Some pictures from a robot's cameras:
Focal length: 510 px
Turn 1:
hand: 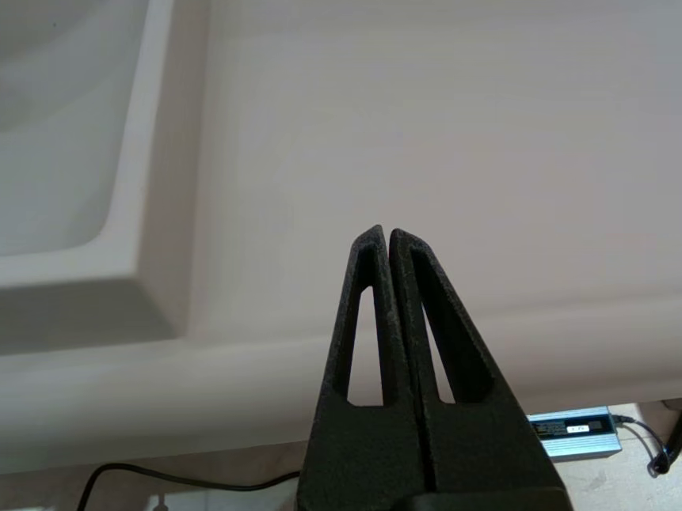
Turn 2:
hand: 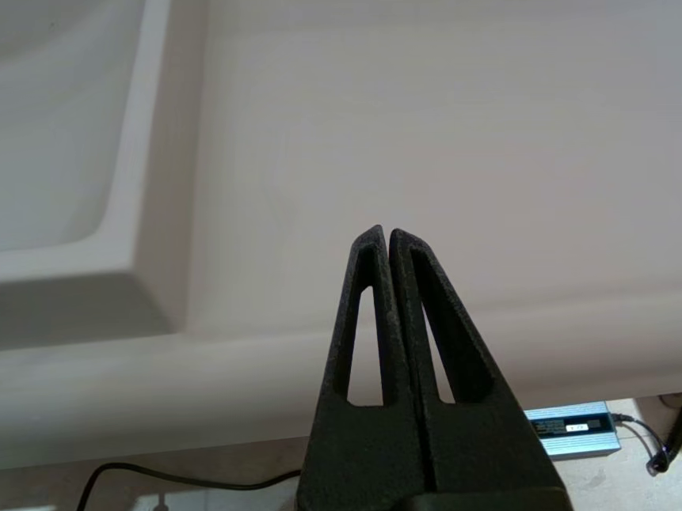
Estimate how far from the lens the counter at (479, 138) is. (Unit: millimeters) 305
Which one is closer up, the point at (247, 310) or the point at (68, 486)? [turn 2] point at (247, 310)
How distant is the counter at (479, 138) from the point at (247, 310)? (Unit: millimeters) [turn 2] 170
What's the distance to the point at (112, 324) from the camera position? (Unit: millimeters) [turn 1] 218
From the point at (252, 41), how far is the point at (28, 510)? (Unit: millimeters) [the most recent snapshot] 946
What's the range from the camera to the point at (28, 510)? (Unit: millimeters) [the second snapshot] 902
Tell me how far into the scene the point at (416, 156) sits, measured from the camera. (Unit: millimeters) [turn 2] 298
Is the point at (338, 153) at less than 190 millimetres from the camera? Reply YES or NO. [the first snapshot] NO
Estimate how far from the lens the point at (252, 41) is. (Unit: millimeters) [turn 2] 369
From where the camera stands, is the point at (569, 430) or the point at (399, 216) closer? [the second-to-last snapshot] point at (399, 216)
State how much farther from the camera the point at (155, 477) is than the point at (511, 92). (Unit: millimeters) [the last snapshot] 597
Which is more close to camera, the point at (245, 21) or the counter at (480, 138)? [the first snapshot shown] counter at (480, 138)
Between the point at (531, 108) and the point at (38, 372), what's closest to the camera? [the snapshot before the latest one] point at (38, 372)
